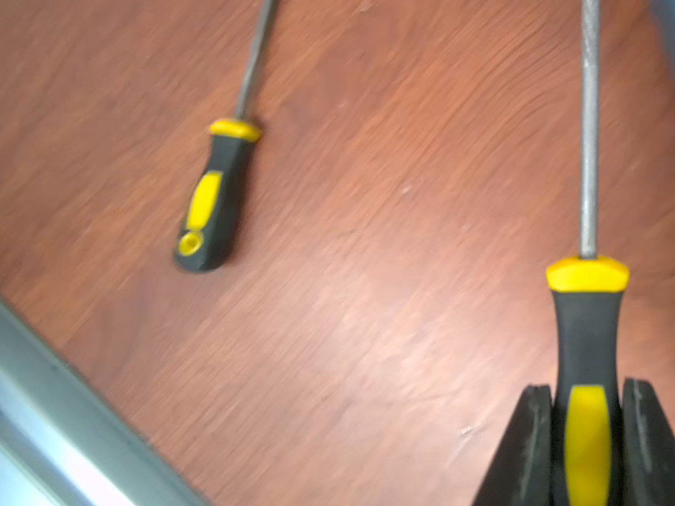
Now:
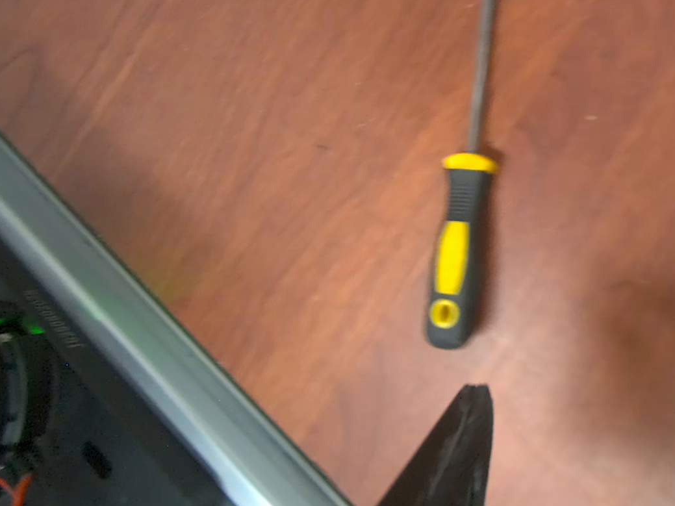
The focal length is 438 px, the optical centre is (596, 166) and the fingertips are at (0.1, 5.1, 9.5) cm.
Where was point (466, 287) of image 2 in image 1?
[212, 224]
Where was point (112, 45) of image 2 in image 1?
out of view
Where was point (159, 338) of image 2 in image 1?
out of view
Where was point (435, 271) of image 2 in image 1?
[189, 210]
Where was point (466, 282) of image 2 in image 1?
[213, 220]
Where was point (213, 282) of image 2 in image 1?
out of view
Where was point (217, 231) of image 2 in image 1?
out of view
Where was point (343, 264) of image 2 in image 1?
[118, 203]
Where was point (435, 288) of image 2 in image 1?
[186, 224]
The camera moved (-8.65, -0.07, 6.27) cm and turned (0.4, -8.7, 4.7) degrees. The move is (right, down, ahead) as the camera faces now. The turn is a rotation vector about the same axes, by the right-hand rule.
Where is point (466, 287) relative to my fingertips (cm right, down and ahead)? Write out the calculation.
Match in image 1: (212, 224)
Lens distortion: small
Corrected for the turn = (212, 224) rotated by (-0.4, 8.7, -4.7) degrees = (321, 246)
Parallax in x = 321 − 466 = -145 px
Pixels from centre = 321 − 596 = -275 px
Depth = (focal length × move right − pixels from centre × move ahead) ÷ parallax = (438 × (-8.65) − (-275) × 6.27) ÷ (-145) = (-3788.7 − (-1724.25)) ÷ (-145) = -2064.45 ÷ (-145) = 14.2 cm
Right of the camera ≈ -4.2 cm
Down from the camera ≈ 3.7 cm
Offset = (right, down, depth) − fingertips = (-4.2, 3.7, 14.2) − (0.1, 5.1, 9.5) = (-4.3, -1.4, 4.7) cm
Between the fingers? no
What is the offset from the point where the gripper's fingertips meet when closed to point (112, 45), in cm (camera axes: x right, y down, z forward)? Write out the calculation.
Match in image 1: out of view, so can't triangulate
Estimated depth ≈ 18.2 cm
Right of the camera ≈ -20.2 cm
Down from the camera ≈ -4.7 cm
Offset = (right, down, depth) − fingertips = (-20.2, -4.7, 18.2) − (0.1, 5.1, 9.5) = (-20.3, -9.8, 8.7) cm
Between the fingers? no
